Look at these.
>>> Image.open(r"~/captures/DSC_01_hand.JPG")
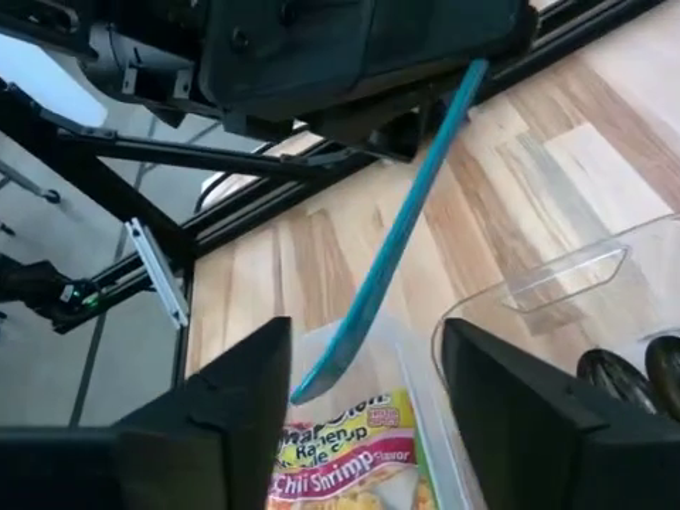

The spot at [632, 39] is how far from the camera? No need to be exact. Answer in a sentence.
The spot at [632, 39] lies at roughly 47 cm from the camera.

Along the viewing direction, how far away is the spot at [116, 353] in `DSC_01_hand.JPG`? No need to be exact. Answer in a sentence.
Measured from the camera, the spot at [116, 353] in `DSC_01_hand.JPG` is 211 cm away.

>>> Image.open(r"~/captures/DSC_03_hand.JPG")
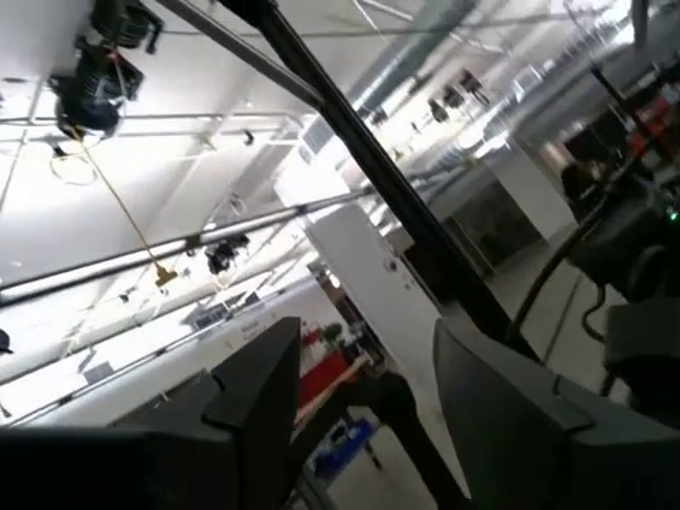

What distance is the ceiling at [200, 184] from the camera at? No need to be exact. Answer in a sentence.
In this image, the depth of the ceiling at [200, 184] is roughly 389 cm.

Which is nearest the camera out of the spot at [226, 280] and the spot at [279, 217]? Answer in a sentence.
Between the spot at [226, 280] and the spot at [279, 217], the one closer to the camera is the spot at [279, 217].

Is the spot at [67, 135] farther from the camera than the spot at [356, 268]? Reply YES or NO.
NO

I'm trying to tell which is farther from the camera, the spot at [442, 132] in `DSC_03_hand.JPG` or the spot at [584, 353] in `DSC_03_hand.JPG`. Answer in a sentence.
Measured from the camera, the farther of the spot at [442, 132] in `DSC_03_hand.JPG` and the spot at [584, 353] in `DSC_03_hand.JPG` is the spot at [442, 132] in `DSC_03_hand.JPG`.

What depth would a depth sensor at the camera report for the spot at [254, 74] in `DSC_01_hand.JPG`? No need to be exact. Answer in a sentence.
The camera sees the spot at [254, 74] in `DSC_01_hand.JPG` at a depth of 13 cm.

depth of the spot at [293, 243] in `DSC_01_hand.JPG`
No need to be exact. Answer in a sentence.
The estimated depth of the spot at [293, 243] in `DSC_01_hand.JPG` from the camera is 57 cm.

